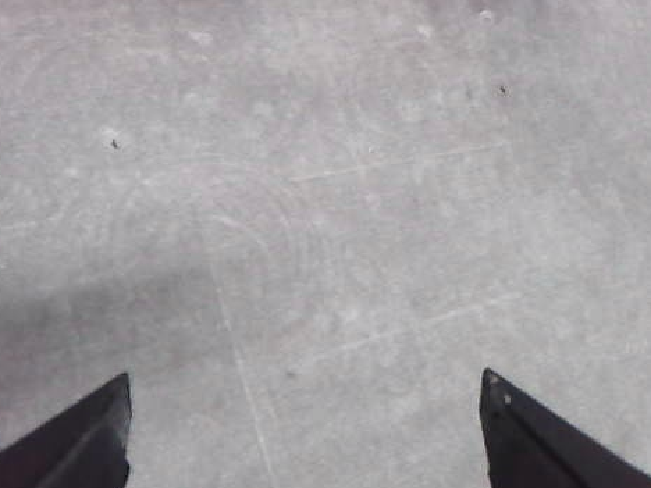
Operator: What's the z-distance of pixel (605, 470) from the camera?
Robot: approx. 9.2 centimetres
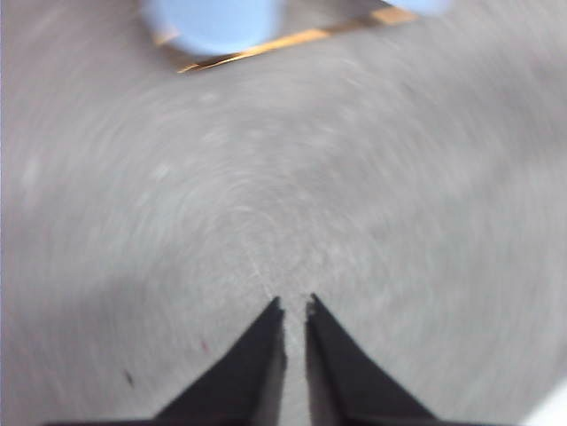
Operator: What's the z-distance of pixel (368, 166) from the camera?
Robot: approx. 31.4 centimetres
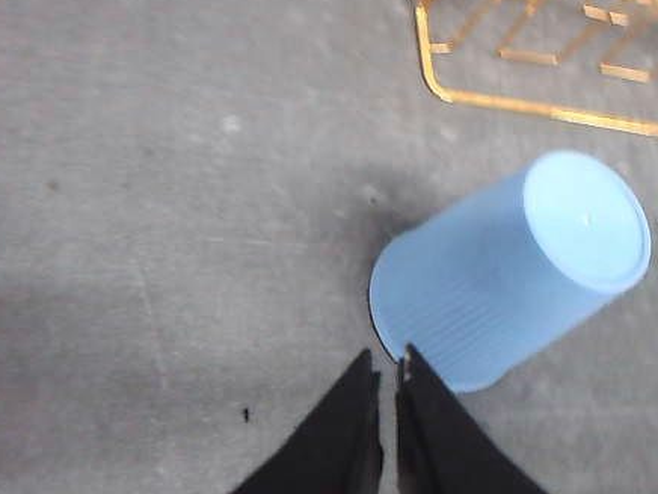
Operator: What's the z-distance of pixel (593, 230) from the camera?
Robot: approx. 24.5 centimetres
